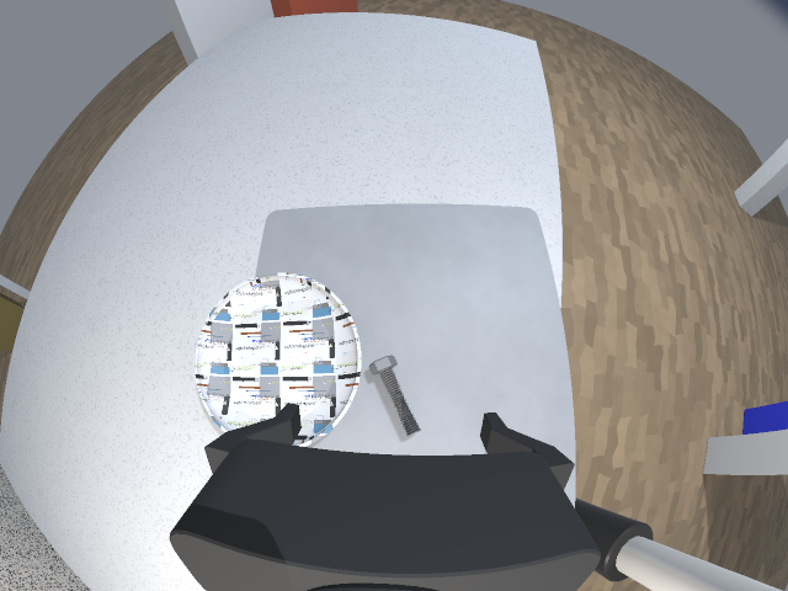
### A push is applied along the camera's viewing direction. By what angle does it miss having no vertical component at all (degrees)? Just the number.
69

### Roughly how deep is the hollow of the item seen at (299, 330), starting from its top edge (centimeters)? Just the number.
1.9

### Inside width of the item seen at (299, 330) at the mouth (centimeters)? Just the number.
19.0

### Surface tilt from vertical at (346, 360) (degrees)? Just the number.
60

